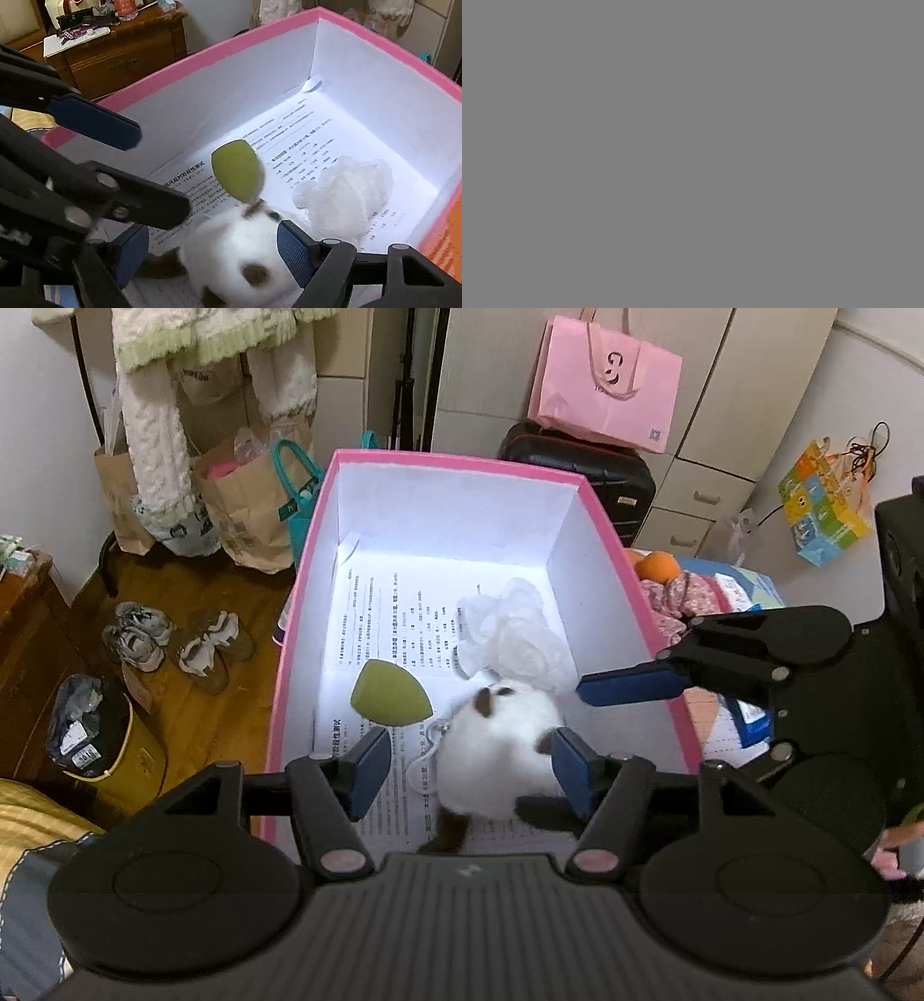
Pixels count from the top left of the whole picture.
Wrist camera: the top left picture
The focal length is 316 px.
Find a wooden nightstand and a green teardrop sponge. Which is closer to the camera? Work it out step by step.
Wooden nightstand: at (128, 51), depth ≈ 90.9 cm
Green teardrop sponge: at (238, 175), depth ≈ 25.8 cm
Depths: 25.8 < 90.9
Closer: green teardrop sponge
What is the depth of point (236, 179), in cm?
25.9
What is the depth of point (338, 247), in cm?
9.2
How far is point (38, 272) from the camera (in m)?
0.073
